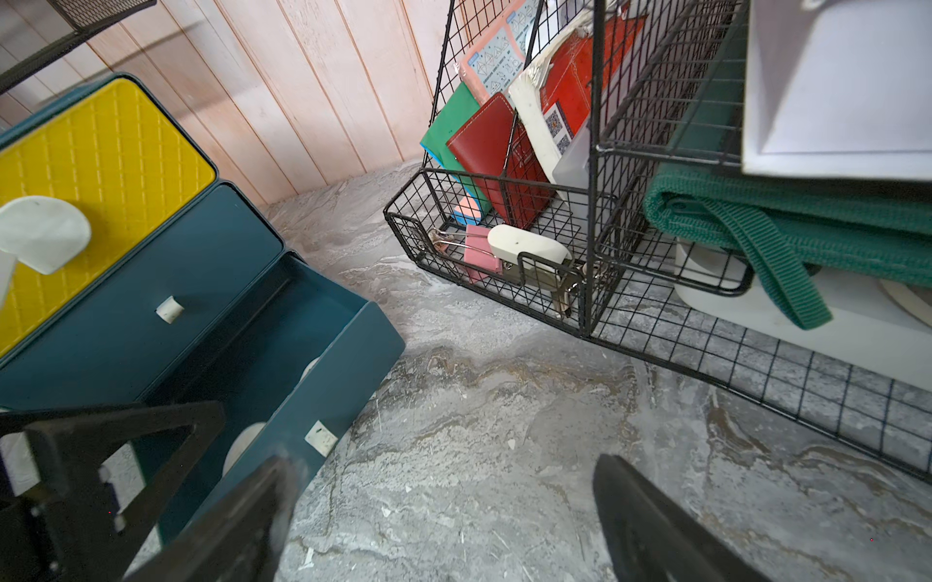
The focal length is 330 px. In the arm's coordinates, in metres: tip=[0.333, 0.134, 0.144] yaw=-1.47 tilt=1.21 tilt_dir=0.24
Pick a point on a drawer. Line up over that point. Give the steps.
Drawer: at (98, 356)
Spot straight below the gripper: (529, 533)
Error right in the image ~ -0.259 m
Error up in the image ~ 0.086 m
Image right, in the arm's axes = (cos(yaw), sin(yaw)) = (cos(-1.47), sin(-1.47)) = (0.101, -0.995)
Image up, in the arm's axes = (-sin(yaw), cos(yaw)) = (0.995, 0.101)
Move = error right * image right + error up * image up = -0.259 * (0.101, -0.995) + 0.086 * (0.995, 0.101) = (0.059, 0.266) m
Target = tip + move = (0.333, 0.134) + (0.059, 0.266) = (0.392, 0.400) m
Length of the move = sqrt(0.059**2 + 0.266**2) = 0.272 m
Already lined up (within 0.02 m)? 0.272 >= 0.02, so no
